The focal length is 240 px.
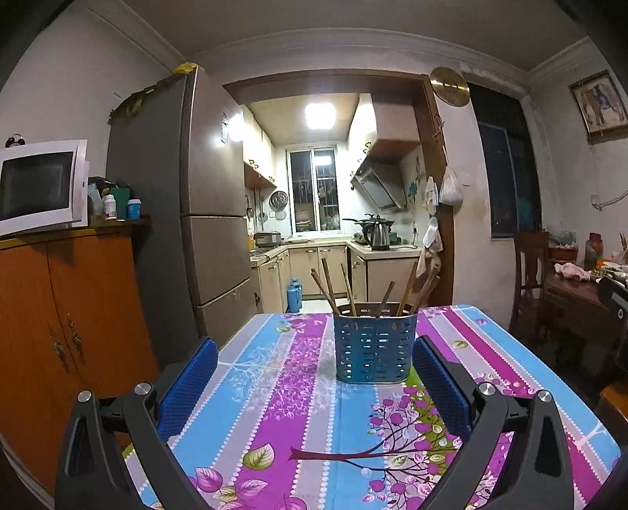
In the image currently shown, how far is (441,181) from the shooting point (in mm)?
1411

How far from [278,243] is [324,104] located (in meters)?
1.867

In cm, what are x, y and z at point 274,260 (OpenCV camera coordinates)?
(-38.2, -7.0, 237.4)

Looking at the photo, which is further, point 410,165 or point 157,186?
point 410,165

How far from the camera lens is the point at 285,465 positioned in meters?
0.243

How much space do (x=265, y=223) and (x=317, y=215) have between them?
0.828 meters

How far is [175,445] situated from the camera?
0.253 m

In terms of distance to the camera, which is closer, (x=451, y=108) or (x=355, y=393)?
(x=355, y=393)

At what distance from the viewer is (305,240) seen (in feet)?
11.295

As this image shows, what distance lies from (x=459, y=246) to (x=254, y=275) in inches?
59.54

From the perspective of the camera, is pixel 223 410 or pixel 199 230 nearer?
pixel 223 410

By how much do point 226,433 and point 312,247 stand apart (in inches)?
118.63

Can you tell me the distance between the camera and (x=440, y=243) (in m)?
1.491

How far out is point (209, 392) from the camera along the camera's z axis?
1.321 feet

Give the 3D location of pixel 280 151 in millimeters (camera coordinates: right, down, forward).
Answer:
(-522, -1830, 3479)

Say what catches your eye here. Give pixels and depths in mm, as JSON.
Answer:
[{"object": "blue utensil holder", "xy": [375, 347], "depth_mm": 401}, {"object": "counter", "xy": [392, 253], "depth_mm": 1745}]

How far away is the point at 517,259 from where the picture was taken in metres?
1.414

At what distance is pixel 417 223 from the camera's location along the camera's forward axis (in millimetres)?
2049
